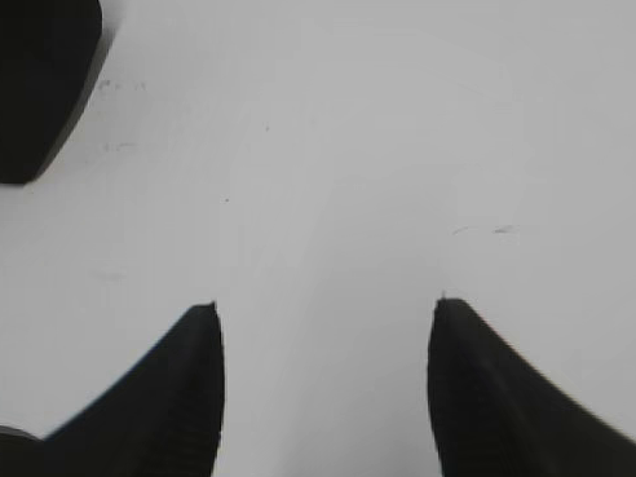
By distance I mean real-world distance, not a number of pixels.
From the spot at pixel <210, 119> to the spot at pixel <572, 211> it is 242 mm.
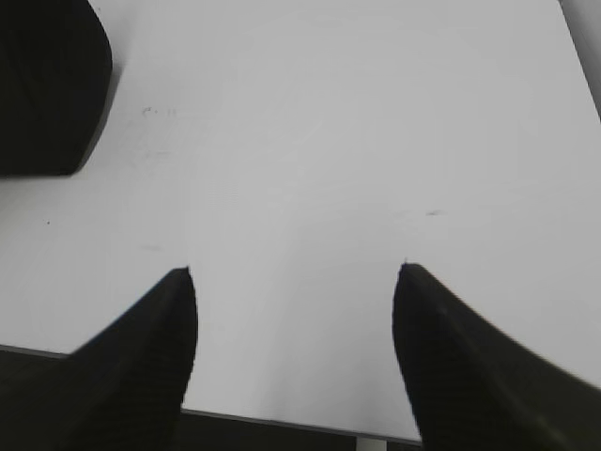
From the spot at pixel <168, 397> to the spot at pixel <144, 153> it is 352 mm.
